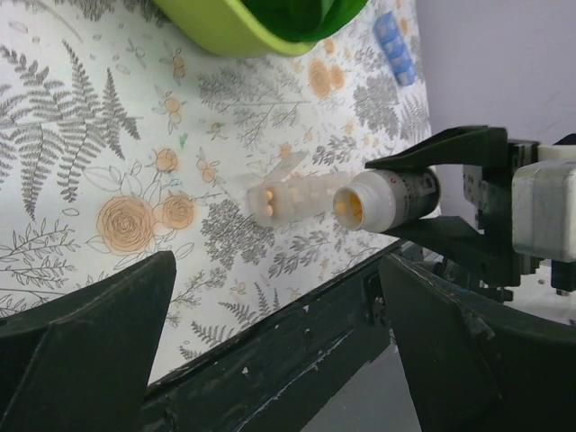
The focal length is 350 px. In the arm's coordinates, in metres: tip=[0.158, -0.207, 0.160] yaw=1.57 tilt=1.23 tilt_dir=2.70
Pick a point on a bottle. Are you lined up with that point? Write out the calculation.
Bottle: at (381, 200)
Spot straight below the gripper: (122, 264)
Error right in the image: about 0.131 m
Error up in the image: about 0.048 m
Image right, in the arm's axes = (cos(yaw), sin(yaw)) = (cos(1.57), sin(1.57)) = (0.001, 1.000)
Image up, in the arm's axes = (-sin(yaw), cos(yaw)) = (-1.000, 0.001)
Move = error right * image right + error up * image up = 0.131 * (0.001, 1.000) + 0.048 * (-1.000, 0.001) = (-0.048, 0.131) m
Goal = tip + move = (0.158, -0.207) + (-0.048, 0.131) = (0.110, -0.076) m
Length of the move = sqrt((-0.048)^2 + 0.131^2) = 0.140 m
Lined up (within 0.02 m)? 0.140 >= 0.02, so no
